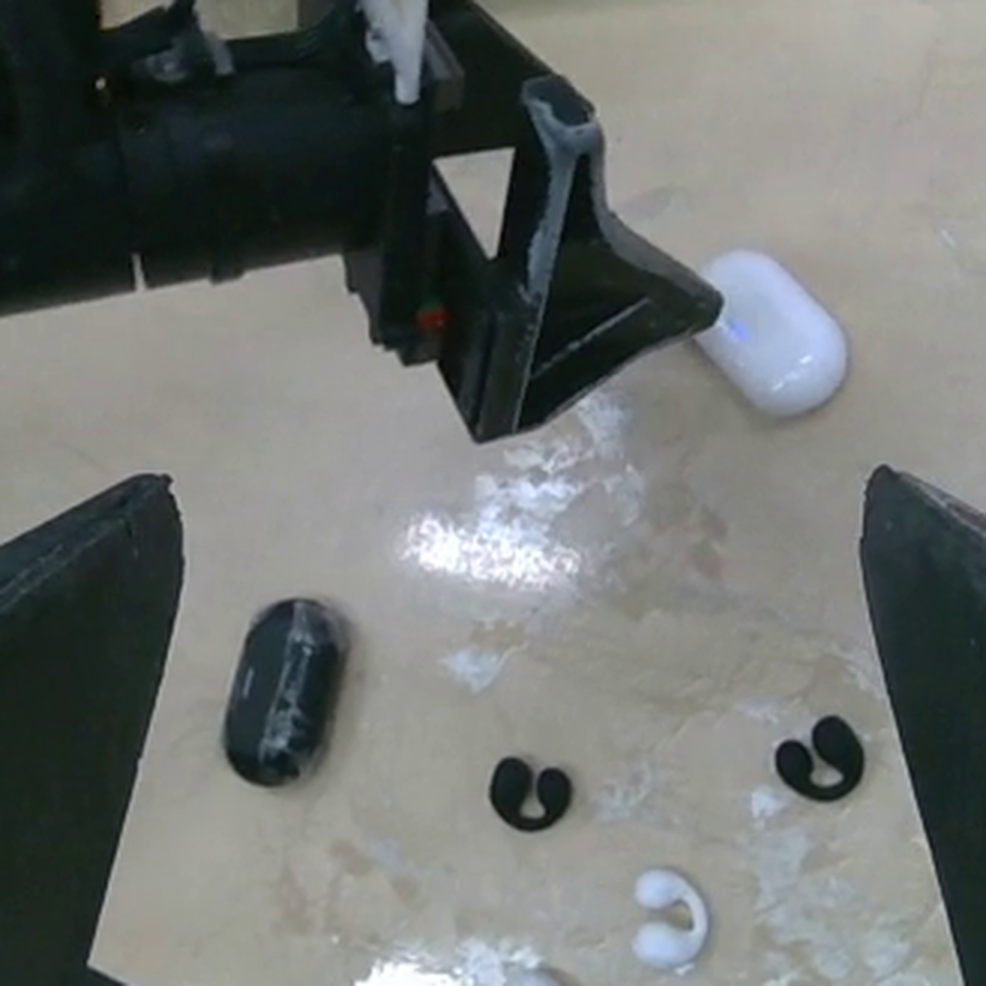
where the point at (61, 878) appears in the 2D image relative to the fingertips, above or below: below
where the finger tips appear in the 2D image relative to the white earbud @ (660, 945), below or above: above
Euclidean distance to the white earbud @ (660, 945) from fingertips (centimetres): 26
